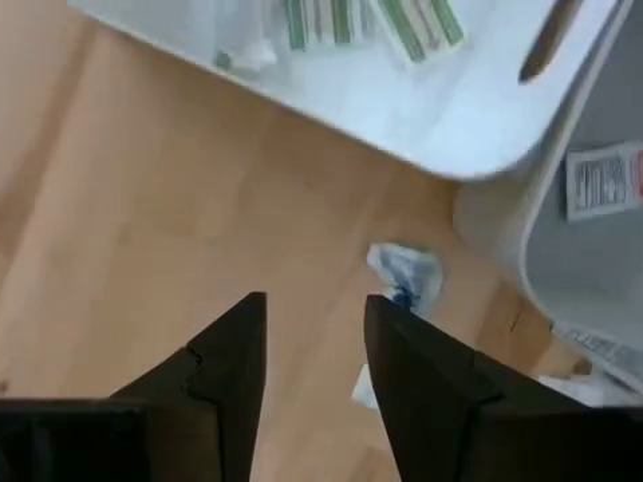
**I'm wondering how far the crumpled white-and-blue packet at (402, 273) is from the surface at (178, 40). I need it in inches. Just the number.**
5.9

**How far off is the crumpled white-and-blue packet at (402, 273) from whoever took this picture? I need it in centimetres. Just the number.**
22.0

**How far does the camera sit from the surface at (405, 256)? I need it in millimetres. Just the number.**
218

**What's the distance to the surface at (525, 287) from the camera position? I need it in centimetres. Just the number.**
13.7

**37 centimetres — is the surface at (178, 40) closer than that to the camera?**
Yes.

